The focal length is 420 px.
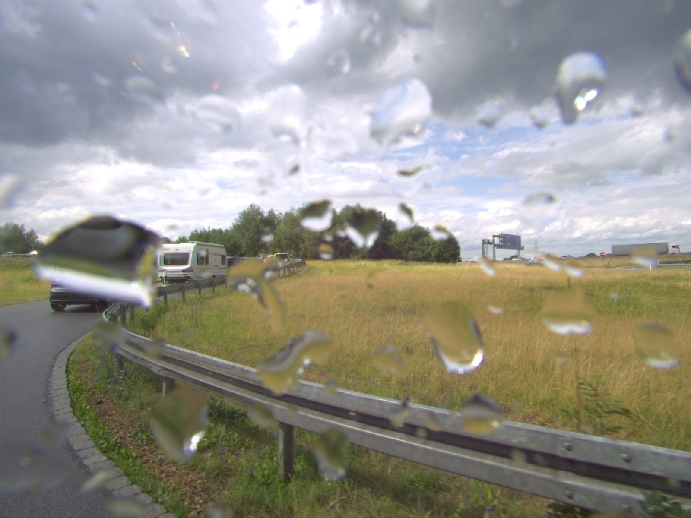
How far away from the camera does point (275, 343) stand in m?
8.44

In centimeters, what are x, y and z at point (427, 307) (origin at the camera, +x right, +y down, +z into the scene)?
(352, 201, 1794)

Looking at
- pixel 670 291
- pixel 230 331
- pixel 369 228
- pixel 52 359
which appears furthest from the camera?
pixel 369 228

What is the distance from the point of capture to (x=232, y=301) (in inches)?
690

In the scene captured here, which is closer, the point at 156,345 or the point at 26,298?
the point at 156,345

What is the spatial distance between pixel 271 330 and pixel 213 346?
1.64m

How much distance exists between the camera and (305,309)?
1556 cm

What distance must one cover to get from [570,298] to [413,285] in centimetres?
904

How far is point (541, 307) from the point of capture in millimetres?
18584

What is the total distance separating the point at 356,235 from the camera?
257 feet

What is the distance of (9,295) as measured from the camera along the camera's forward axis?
20.7 meters

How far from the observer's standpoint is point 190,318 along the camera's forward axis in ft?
37.6

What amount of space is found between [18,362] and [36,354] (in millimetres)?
763

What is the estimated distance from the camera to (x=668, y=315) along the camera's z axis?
15963 millimetres

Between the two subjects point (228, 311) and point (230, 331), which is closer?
point (230, 331)

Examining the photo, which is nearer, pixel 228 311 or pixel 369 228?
pixel 228 311

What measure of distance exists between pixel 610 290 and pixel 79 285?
23.8 metres

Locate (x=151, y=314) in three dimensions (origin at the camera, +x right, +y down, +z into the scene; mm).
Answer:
(-5699, 1575, 12817)

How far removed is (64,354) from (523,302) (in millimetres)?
18083

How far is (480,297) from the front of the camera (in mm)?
20730

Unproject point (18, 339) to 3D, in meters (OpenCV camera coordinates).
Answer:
(-6.78, 1.62, 9.18)

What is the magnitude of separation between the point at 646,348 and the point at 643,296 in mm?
14981

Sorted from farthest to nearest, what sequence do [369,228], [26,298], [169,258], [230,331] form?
[369,228] → [169,258] → [26,298] → [230,331]
